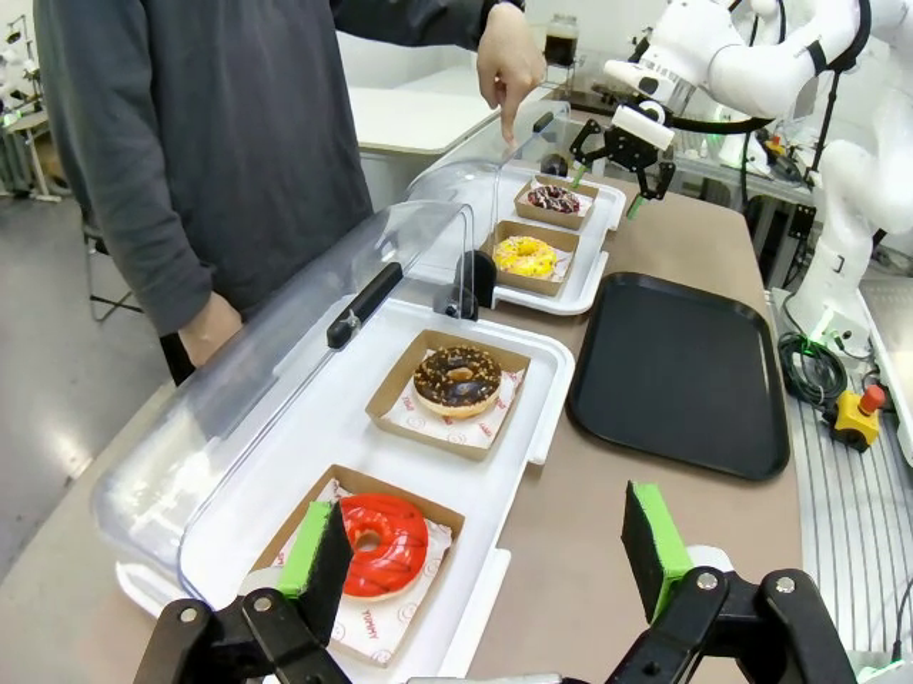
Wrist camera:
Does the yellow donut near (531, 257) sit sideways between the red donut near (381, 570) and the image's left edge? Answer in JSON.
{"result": "no"}
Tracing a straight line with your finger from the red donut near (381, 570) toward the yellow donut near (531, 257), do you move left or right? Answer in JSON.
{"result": "right"}
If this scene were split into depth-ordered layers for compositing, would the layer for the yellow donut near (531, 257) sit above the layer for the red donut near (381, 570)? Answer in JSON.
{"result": "no"}
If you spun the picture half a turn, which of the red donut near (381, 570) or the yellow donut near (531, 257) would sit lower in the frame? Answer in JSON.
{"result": "the yellow donut"}
